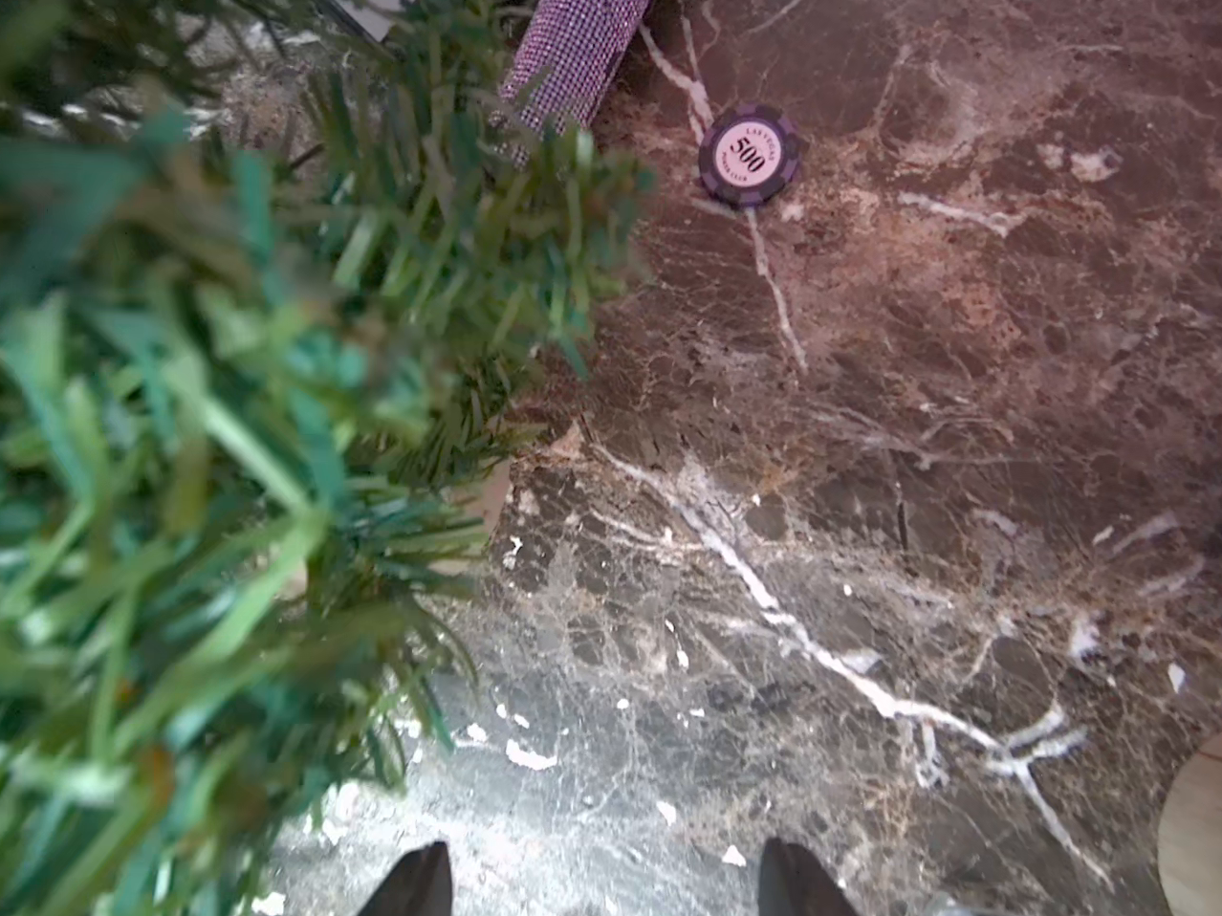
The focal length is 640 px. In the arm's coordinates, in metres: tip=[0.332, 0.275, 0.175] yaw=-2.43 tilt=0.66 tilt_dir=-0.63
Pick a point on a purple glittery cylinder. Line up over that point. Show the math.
Purple glittery cylinder: at (585, 19)
Where the gripper would land: (669, 735)
Offset right in the picture: about -0.028 m
Offset up in the picture: about 0.260 m
Picture right, in the arm's axes = (cos(yaw), sin(yaw)) = (cos(-2.43), sin(-2.43)) = (-0.757, -0.653)
Picture up, in the arm's axes = (-sin(yaw), cos(yaw)) = (0.653, -0.757)
Move = offset right * picture right + offset up * picture up = -0.028 * (-0.757, -0.653) + 0.260 * (0.653, -0.757) = (0.191, -0.179) m
Target = tip + move = (0.332, 0.275) + (0.191, -0.179) = (0.523, 0.096) m
Length of the move = sqrt(0.191^2 + (-0.179)^2) = 0.262 m
Already lined up (within 0.02 m)? 0.262 >= 0.02, so no
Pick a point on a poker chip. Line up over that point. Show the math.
Poker chip: at (748, 158)
Where the gripper would land: (669, 735)
Offset right in the picture: about 0.036 m
Offset up in the picture: about 0.217 m
Picture right, in the arm's axes = (cos(yaw), sin(yaw)) = (cos(-2.43), sin(-2.43)) = (-0.757, -0.653)
Picture up, in the arm's axes = (-sin(yaw), cos(yaw)) = (0.653, -0.757)
Move = offset right * picture right + offset up * picture up = 0.036 * (-0.757, -0.653) + 0.217 * (0.653, -0.757) = (0.114, -0.188) m
Target = tip + move = (0.332, 0.275) + (0.114, -0.188) = (0.446, 0.087) m
Length of the move = sqrt(0.114^2 + (-0.188)^2) = 0.220 m
Already lined up (within 0.02 m)? 0.220 >= 0.02, so no
